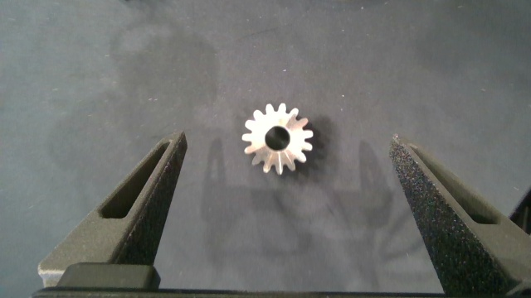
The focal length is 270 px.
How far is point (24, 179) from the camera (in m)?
0.19
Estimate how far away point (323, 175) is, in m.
0.19
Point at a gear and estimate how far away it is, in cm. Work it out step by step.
Position in the image: (277, 136)
Opposite edges: (242, 139), (304, 139)
Span in the image = 304 - 242 = 62 px
Real span ≈ 3.8 cm
Distance = focal length * real span / span in the image = 270 * 3.8 / 62 = 16.5 cm
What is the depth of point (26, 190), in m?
0.19
